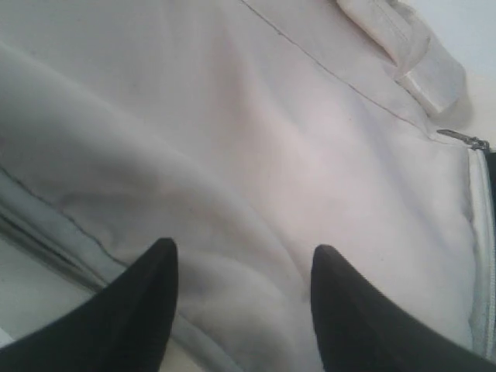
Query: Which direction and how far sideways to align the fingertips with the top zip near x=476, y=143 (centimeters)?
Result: Around 15.3 centimeters to the right.
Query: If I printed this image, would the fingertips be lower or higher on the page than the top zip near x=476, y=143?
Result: In the image, the fingertips appear lower than the top zip near x=476, y=143.
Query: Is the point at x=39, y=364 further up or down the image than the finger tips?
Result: The point at x=39, y=364 is further down in the image.
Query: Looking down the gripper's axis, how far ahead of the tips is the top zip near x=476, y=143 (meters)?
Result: 0.142 meters along the approach axis.
